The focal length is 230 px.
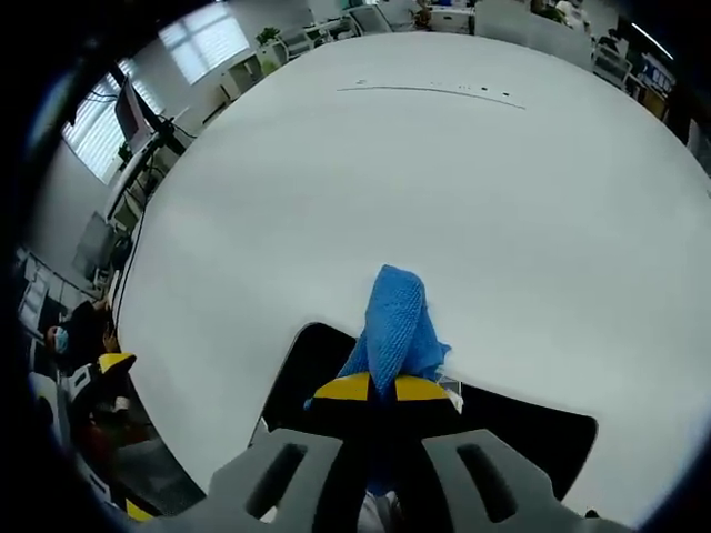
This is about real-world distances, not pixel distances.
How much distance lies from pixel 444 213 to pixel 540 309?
0.326 ft

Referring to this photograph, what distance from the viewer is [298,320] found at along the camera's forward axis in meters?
0.159

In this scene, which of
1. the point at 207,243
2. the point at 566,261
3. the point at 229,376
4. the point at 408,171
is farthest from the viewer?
the point at 207,243

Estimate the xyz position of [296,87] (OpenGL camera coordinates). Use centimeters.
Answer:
(-16.4, 41.3, -38.9)

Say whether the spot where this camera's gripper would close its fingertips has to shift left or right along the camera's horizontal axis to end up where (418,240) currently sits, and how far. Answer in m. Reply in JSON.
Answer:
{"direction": "right", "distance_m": 0.024}

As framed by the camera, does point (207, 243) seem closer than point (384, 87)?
Yes

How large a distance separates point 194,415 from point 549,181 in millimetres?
402

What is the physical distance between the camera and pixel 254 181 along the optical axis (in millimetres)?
246

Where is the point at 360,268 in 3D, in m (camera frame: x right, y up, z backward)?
(-0.006, 0.001, -0.165)

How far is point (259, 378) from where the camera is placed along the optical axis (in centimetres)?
14.7

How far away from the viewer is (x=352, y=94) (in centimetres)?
29.5

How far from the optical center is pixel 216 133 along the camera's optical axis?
1.306 ft

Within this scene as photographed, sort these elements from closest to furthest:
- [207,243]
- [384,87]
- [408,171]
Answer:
[408,171] → [207,243] → [384,87]

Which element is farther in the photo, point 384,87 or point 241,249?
point 384,87

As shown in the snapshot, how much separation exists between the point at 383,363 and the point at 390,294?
34 millimetres

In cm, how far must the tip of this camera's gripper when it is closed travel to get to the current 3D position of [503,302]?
8.3

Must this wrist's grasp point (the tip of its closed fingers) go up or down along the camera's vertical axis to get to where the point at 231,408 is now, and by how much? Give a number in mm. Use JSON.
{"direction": "down", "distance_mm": 56}

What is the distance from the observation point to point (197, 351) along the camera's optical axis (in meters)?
0.169

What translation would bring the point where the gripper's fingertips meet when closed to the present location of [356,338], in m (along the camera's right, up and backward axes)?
(-0.019, 0.012, -0.016)

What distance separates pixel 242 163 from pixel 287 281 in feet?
0.742

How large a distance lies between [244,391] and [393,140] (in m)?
0.271

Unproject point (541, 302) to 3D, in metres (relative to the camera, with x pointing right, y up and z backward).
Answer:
(0.116, -0.022, -0.124)

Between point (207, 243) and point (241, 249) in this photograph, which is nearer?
point (241, 249)

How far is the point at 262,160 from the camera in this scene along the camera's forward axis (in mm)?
263

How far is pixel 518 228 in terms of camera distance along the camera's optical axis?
0.149m

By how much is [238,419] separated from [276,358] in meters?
0.067

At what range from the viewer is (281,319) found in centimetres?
16.3
